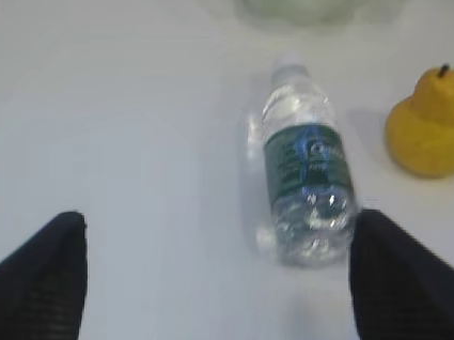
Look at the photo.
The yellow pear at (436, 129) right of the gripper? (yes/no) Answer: yes
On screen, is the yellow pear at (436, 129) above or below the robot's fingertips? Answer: above
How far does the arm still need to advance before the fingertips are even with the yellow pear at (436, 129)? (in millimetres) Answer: 259
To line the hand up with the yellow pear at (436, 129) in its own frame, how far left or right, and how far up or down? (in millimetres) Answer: 163 to the right, then 81 down
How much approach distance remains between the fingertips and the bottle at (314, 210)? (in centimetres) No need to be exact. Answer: 19
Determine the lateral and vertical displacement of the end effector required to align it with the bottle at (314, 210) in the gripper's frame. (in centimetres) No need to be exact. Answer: 6 to the right, then 11 down
